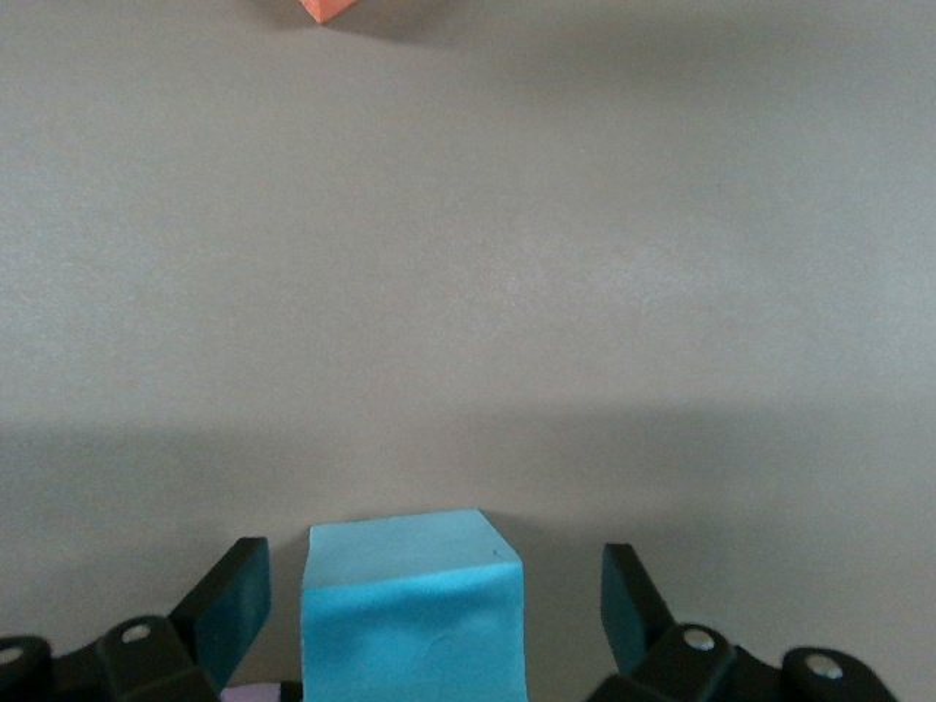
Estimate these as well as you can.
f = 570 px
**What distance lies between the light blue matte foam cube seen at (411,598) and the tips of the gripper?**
0.6 inches

